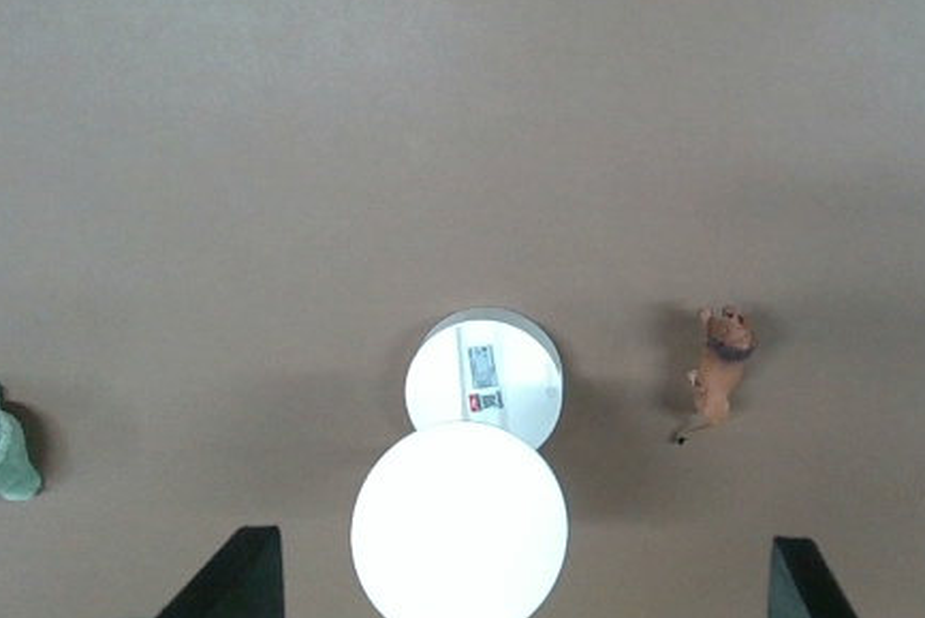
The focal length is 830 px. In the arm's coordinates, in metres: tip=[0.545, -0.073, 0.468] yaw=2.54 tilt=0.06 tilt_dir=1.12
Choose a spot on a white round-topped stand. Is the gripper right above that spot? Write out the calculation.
White round-topped stand: at (458, 533)
Spot straight below the gripper: (560, 259)
Gap right in the picture ≈ -0.054 m
Gap up in the picture ≈ -0.117 m
Picture right, in the arm's axes = (cos(yaw), sin(yaw)) = (cos(2.54), sin(2.54)) = (-0.824, 0.566)
Picture up, in the arm's axes = (-sin(yaw), cos(yaw)) = (-0.566, -0.824)
Move = gap right · picture right + gap up · picture up = -0.054 · (-0.824, 0.566) + (-0.117) · (-0.566, -0.824) = (0.111, 0.066) m
Target = tip + move = (0.545, -0.073) + (0.111, 0.066) = (0.656, -0.007) m
Length of the move = √(0.111² + 0.066²) = 0.129 m
Lined up (within 0.02 m)? 0.129 ≥ 0.02, so no
